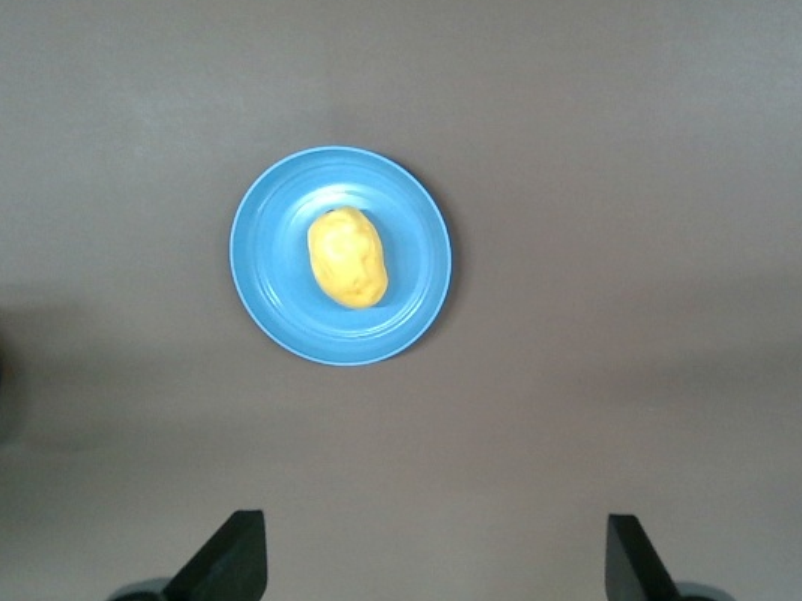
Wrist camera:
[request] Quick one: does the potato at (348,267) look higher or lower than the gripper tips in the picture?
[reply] higher
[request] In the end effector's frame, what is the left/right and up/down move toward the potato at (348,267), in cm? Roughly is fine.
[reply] left 10 centimeters; up 6 centimeters
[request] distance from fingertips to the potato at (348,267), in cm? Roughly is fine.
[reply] approx 36 centimeters
